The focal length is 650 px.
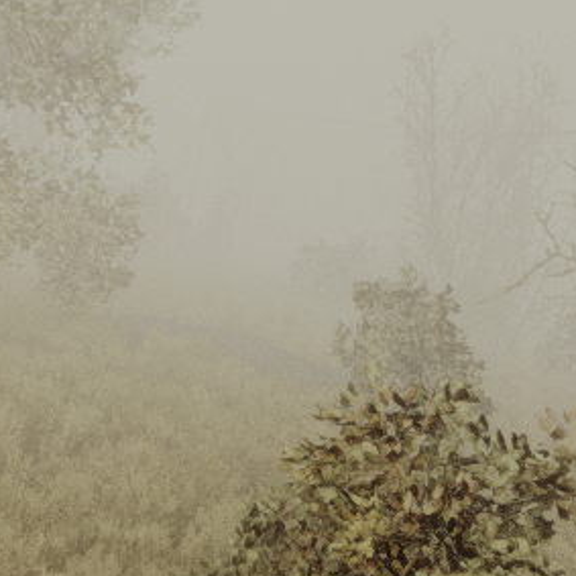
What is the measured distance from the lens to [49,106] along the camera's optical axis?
1055 cm

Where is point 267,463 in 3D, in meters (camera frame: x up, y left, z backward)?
(-2.01, 0.20, -8.06)

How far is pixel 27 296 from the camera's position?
1419 cm

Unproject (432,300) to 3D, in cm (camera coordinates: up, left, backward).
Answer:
(-15, -252, -1116)

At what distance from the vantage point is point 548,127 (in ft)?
74.9

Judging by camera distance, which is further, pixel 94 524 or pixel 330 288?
pixel 330 288

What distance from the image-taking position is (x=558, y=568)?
4103mm

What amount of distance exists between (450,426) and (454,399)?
696mm

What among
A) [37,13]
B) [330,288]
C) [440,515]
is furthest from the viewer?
[330,288]

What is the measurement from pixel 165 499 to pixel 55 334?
537 centimetres

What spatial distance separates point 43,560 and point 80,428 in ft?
8.04

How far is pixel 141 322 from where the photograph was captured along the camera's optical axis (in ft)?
55.3

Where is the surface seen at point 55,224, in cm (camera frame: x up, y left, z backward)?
(119, 402, -1171)

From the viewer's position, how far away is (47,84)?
377 inches

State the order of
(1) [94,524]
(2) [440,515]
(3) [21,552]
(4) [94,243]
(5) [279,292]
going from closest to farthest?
(2) [440,515]
(3) [21,552]
(1) [94,524]
(4) [94,243]
(5) [279,292]

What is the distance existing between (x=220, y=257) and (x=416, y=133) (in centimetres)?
2375

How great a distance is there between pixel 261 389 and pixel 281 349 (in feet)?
18.7

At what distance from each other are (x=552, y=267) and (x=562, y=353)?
328 cm

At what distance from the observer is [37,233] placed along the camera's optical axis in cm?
1171

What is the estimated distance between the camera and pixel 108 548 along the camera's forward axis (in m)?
6.01

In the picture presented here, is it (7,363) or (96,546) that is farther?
(7,363)

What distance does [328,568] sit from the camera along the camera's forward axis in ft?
12.6
